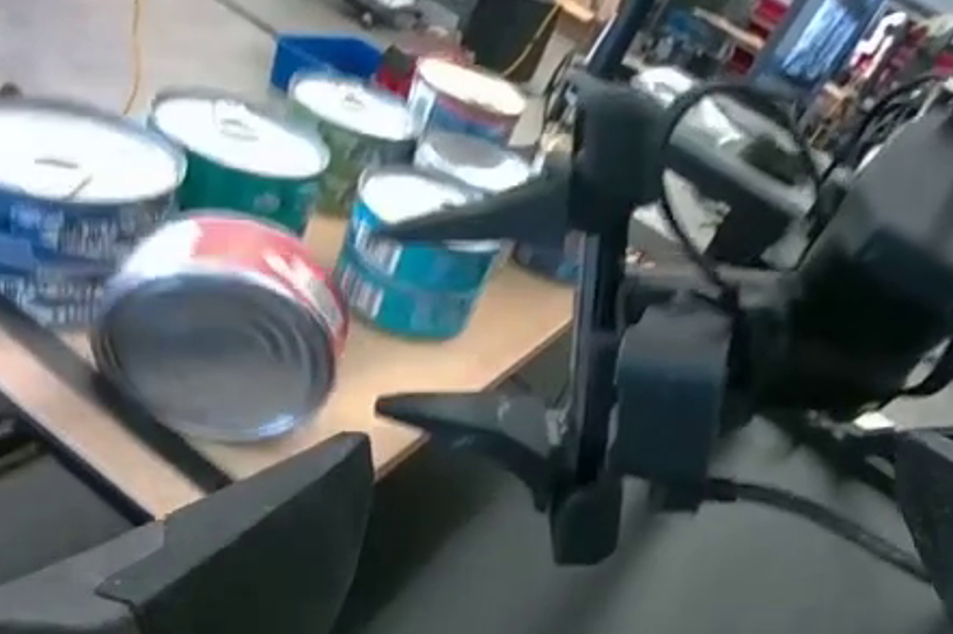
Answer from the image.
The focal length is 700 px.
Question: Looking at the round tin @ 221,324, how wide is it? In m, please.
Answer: It's about 0.084 m across.

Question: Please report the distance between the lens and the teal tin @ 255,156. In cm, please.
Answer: The camera is 34.1 cm from the teal tin @ 255,156.

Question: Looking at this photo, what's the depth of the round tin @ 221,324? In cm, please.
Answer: Roughly 25.1 cm.

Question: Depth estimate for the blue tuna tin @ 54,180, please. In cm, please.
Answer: Looks like 26.3 cm.

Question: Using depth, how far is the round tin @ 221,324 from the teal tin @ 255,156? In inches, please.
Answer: Close to 5.0 in.

